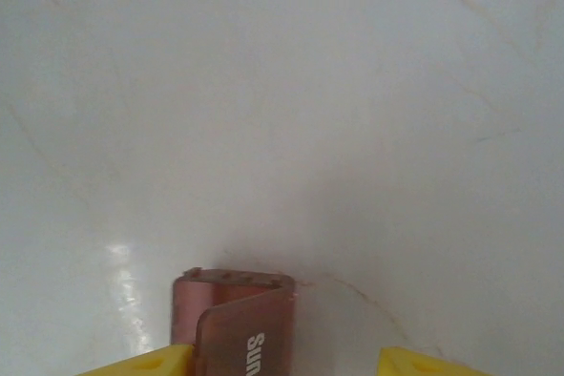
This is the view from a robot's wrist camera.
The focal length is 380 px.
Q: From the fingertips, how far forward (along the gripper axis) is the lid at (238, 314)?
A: approx. 0.7 centimeters
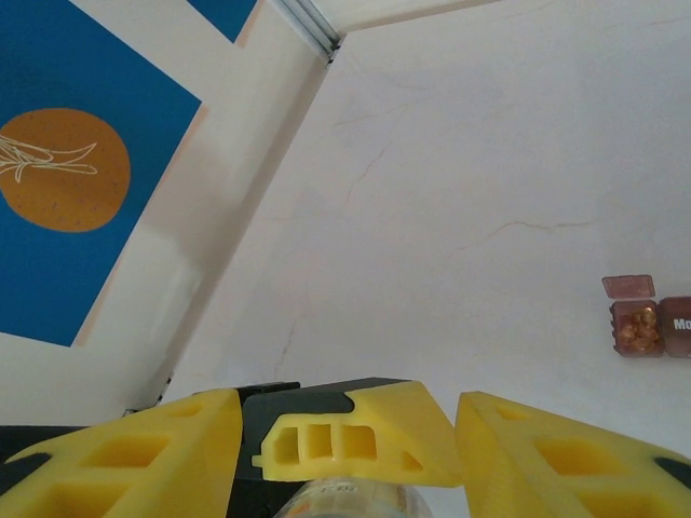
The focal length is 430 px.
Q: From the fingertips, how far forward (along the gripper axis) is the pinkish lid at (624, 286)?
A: approx. 17.8 centimeters
